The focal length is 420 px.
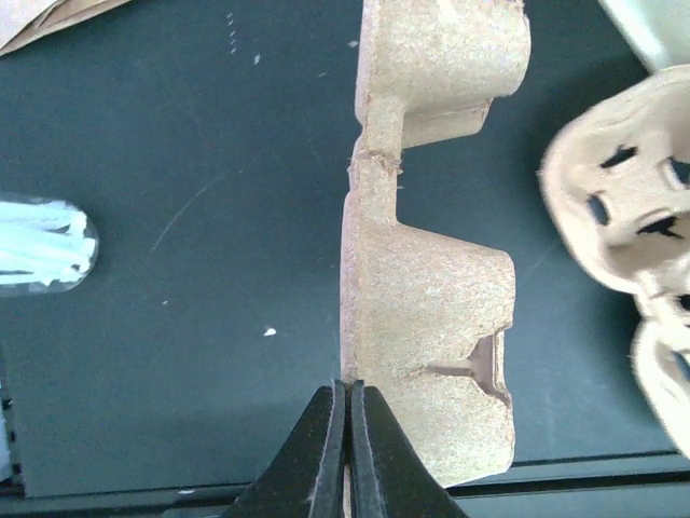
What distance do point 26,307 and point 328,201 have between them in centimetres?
27.9

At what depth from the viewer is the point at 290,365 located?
0.309m

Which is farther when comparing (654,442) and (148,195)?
(148,195)

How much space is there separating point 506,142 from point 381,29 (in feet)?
0.640

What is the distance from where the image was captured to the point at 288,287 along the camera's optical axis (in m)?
0.308

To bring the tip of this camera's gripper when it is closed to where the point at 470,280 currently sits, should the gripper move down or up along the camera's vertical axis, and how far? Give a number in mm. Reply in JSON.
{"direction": "up", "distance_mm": 29}

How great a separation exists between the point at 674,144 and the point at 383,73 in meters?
0.211

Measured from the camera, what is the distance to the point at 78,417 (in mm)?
349

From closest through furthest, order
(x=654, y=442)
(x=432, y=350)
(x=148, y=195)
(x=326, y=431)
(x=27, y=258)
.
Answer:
(x=326, y=431) < (x=432, y=350) < (x=654, y=442) < (x=27, y=258) < (x=148, y=195)

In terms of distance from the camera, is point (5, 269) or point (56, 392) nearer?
point (5, 269)

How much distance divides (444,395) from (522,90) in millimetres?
239

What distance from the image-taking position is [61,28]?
346mm

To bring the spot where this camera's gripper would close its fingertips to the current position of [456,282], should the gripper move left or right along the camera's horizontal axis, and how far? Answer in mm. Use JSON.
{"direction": "right", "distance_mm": 27}

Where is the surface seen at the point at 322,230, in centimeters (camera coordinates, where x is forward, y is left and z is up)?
(30.2, 1.6, 2.3)

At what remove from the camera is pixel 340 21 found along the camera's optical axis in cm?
29.8

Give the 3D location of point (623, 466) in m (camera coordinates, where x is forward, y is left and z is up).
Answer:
(0.263, -0.175, -0.129)

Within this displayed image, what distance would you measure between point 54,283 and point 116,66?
0.180 metres

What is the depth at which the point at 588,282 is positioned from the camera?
26.6 centimetres

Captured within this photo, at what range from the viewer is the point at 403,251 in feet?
0.342

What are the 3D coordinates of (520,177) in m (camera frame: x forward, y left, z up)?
(0.274, -0.113, 0.055)

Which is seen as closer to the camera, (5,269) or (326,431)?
(326,431)

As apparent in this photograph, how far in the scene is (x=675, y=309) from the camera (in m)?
0.223

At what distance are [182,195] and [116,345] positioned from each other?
0.438 ft

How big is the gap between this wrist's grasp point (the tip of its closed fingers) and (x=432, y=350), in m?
0.025

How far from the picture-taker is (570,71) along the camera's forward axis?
0.267m

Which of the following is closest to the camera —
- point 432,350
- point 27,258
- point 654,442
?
point 432,350

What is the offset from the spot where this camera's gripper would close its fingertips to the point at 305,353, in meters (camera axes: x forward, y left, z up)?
(0.211, 0.030, -0.033)
